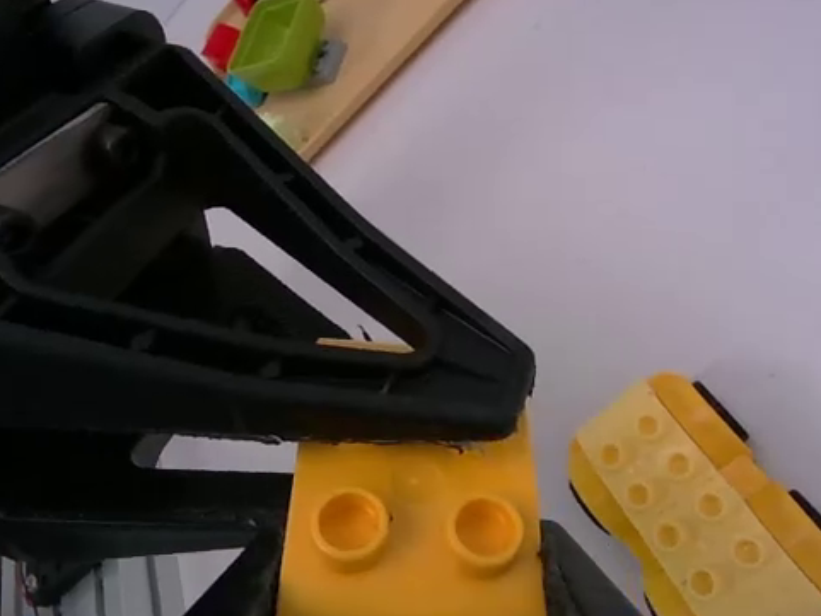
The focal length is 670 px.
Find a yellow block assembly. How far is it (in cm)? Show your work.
Position in the image: (719, 523)
Endpoints: (644, 580), (771, 479)
Size in pixels = sqrt((771 - 644)**2 + (580 - 479)**2) = 162 px
Physical size ~ 5.2 cm
Distance = focal length * physical size / size in pixels = 670 * 5.2 / 162 = 21.5 cm
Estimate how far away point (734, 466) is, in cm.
21.7
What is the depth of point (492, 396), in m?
0.09
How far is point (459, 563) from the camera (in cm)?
7.8
